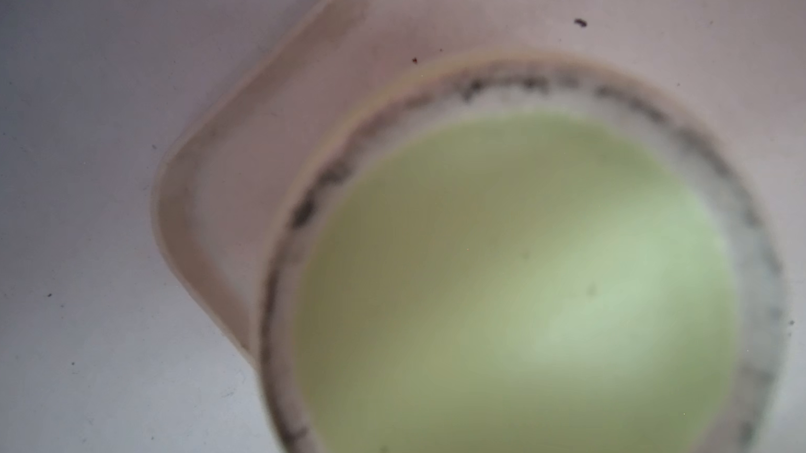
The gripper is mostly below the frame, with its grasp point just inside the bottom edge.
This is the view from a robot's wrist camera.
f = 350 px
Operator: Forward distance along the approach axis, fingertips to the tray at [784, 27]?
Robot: About 3.1 in along the axis.
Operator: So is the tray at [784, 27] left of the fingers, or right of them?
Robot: Right for the tray at [784, 27].
